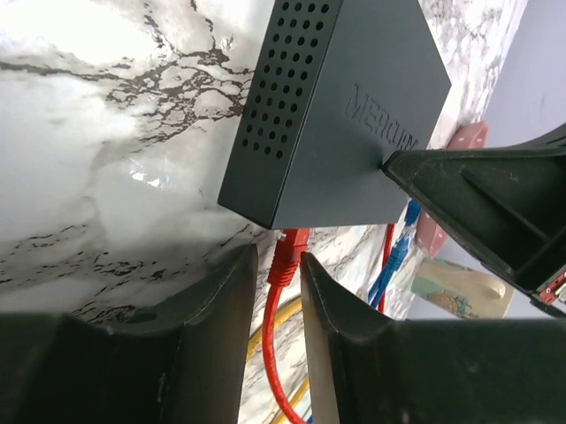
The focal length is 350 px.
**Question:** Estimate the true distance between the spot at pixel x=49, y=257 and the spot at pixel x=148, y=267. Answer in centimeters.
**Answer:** 3.0 centimetres

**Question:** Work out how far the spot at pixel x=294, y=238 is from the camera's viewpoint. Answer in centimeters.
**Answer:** 14.8 centimetres

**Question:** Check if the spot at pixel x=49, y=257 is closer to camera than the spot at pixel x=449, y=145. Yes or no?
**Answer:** yes

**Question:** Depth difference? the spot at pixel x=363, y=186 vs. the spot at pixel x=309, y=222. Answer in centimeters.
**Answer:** 3.3 centimetres

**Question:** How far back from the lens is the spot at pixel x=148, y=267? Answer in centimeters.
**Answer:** 11.0 centimetres

